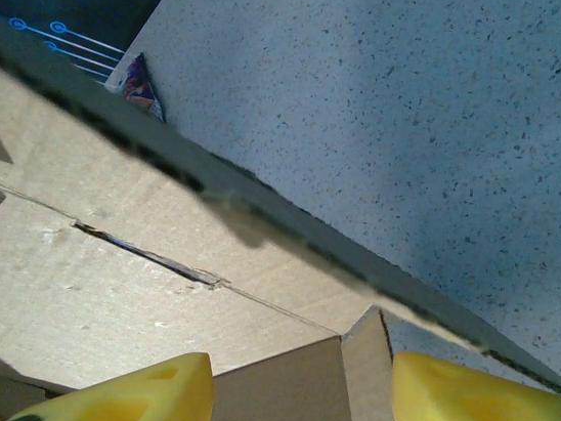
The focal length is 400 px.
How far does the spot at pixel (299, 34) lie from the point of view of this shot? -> 34.4 cm
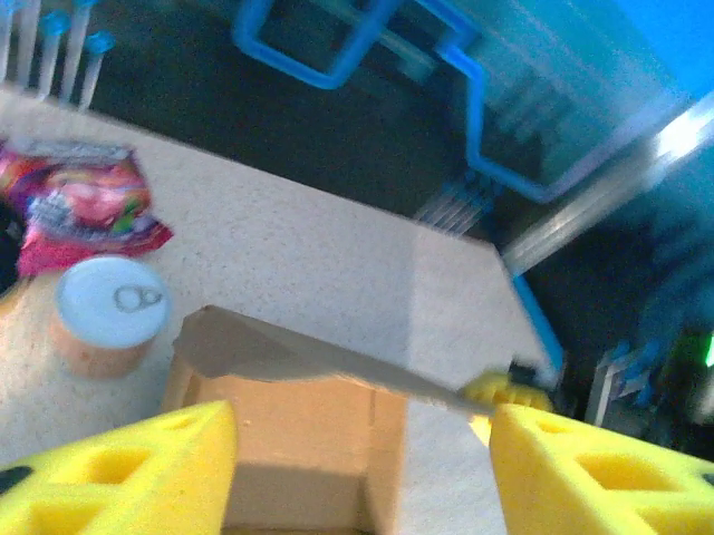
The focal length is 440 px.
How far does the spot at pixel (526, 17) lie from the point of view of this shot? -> 50.2 cm
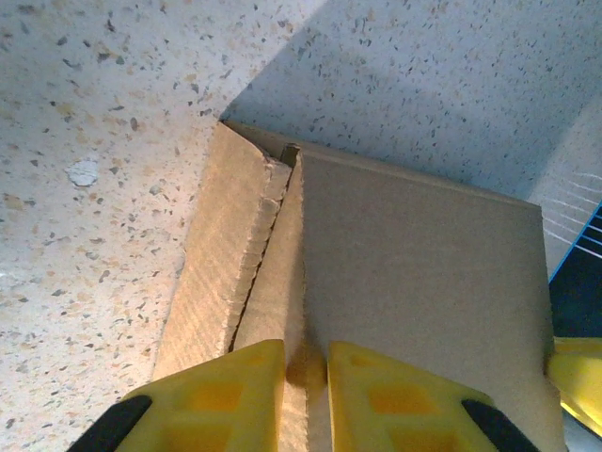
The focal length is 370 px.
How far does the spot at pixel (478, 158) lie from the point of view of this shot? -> 24.2 cm
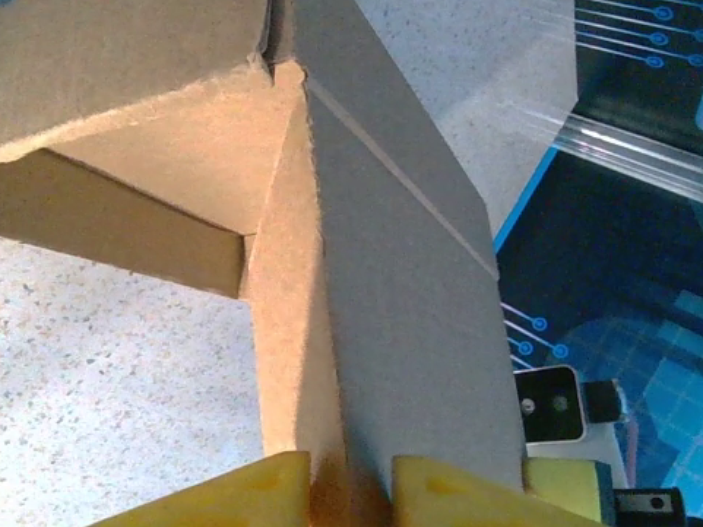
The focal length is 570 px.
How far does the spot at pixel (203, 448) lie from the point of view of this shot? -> 40.3 cm
